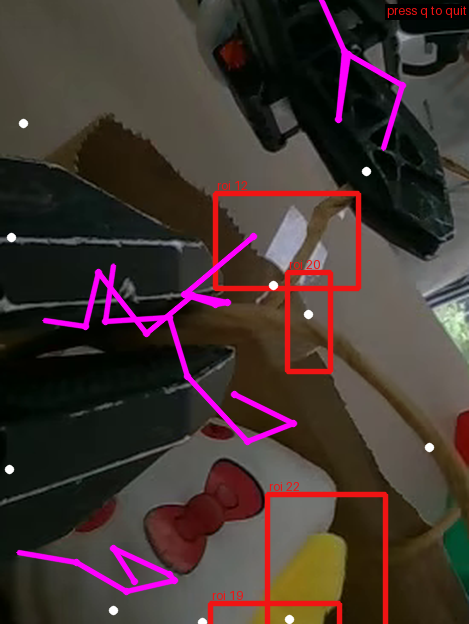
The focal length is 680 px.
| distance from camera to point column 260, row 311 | 9.4cm. |
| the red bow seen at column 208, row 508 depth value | 18.9cm. |
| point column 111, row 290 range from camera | 7.0cm. |
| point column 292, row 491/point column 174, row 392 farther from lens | Point column 292, row 491. |
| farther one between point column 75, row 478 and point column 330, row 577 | Point column 330, row 577. |
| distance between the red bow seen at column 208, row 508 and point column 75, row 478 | 12.8cm. |
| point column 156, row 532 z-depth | 18.2cm. |
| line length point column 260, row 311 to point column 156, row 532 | 10.8cm. |
